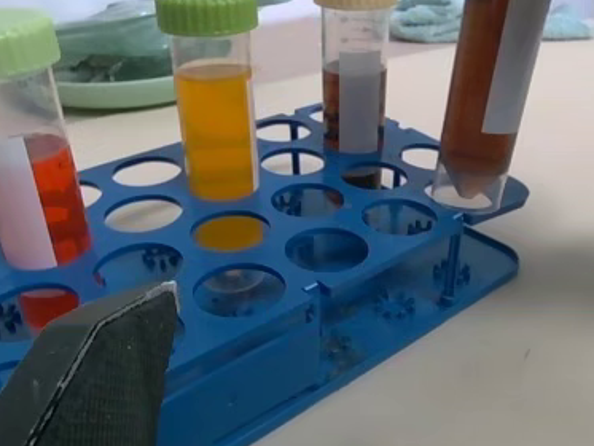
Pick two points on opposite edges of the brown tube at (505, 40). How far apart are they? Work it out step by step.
Physical span ≈ 2.6 cm
Edge pixels: (459, 34), (538, 45)
Span in pixels = √((538 - 459)² + (45 - 34)²) = 80 px
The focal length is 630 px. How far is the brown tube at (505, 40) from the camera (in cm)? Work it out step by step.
Distance = focal length × physical span / span in pixels = 630 × 2.6 / 80 = 20.5 cm
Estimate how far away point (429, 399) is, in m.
0.209
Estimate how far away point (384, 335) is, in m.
0.235
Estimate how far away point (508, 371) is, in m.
0.220
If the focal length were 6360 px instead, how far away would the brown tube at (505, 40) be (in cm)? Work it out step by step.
Distance = focal length × physical span / span in pixels = 6360 × 2.6 / 80 = 206.7 cm
